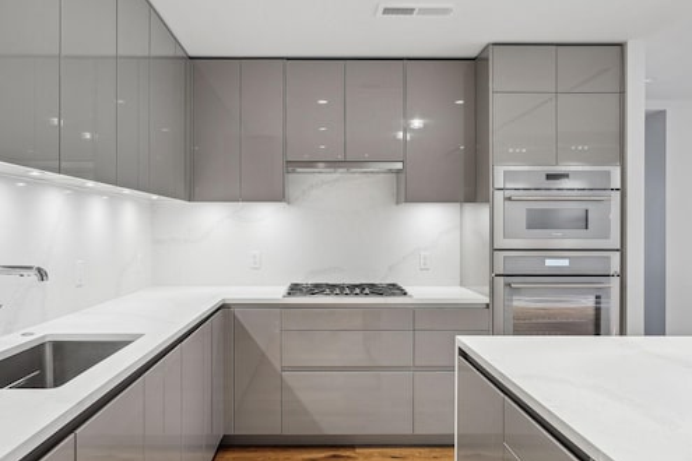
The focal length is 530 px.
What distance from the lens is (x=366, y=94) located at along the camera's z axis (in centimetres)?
344

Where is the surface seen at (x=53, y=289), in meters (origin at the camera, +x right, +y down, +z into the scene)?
(-1.31, 0.27, 2.29)

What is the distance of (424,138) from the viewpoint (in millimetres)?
3473

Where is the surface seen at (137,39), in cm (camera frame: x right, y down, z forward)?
(-97, -89, 240)

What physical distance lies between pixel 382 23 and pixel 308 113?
813 millimetres

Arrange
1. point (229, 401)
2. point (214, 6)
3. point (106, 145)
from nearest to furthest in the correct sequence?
point (106, 145), point (214, 6), point (229, 401)

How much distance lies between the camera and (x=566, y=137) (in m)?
3.25

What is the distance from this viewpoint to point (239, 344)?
314cm

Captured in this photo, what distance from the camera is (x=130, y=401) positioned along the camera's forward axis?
1578 mm

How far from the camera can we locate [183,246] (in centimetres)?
372

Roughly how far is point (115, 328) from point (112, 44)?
1.16 metres

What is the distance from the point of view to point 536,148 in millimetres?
3245

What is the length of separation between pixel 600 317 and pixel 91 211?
299cm

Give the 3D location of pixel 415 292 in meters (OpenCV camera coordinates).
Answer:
(0.46, 0.41, 3.51)

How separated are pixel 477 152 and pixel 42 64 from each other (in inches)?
102

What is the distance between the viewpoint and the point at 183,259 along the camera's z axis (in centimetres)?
372

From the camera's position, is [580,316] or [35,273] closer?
[35,273]

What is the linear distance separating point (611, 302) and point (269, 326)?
2076 mm

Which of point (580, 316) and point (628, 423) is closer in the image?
point (628, 423)

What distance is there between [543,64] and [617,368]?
223 cm

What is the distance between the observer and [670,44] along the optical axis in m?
3.66

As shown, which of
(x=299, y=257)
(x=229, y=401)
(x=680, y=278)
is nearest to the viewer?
(x=229, y=401)

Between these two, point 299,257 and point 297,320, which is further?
point 299,257
